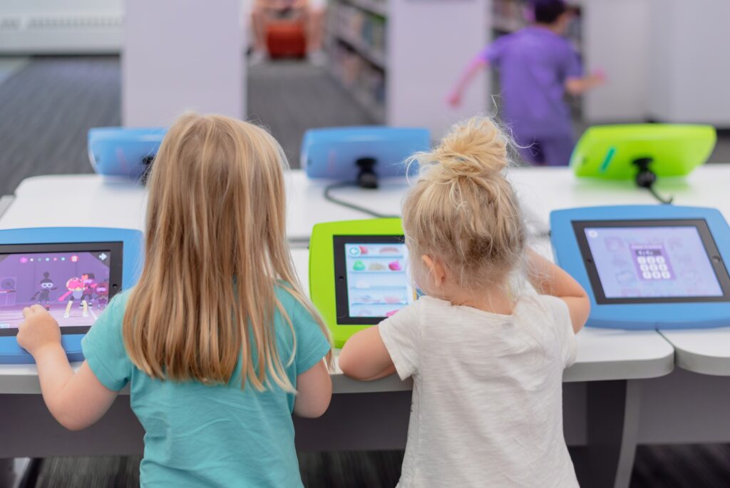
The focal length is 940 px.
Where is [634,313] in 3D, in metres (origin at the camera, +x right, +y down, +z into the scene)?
(0.45, 0.12, 1.59)

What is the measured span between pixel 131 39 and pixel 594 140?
320cm

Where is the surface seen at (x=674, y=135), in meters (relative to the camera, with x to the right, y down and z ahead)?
(0.77, -0.27, 2.34)

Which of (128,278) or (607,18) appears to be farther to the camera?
(607,18)

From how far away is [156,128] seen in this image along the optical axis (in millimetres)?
2277

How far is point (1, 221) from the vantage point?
6.81 ft

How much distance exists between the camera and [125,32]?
4.92 meters

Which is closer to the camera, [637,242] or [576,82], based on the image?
[637,242]

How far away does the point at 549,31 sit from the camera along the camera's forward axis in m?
4.04

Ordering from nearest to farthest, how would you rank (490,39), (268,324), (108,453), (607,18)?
(268,324) → (108,453) → (607,18) → (490,39)

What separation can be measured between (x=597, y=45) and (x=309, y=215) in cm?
497

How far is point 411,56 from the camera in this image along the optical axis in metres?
5.81

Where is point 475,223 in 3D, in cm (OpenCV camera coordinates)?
(15, -3, 126)

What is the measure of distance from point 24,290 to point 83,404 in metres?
0.31

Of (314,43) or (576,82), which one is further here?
(314,43)

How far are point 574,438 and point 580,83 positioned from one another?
2.25m

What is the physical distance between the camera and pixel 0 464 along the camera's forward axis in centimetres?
224

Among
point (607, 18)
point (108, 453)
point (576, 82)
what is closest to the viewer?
point (108, 453)

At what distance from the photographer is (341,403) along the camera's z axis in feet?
6.46

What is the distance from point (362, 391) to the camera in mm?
1438

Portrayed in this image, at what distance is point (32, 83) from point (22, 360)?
7.28 m

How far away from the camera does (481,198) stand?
127 centimetres

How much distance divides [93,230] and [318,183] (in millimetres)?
947
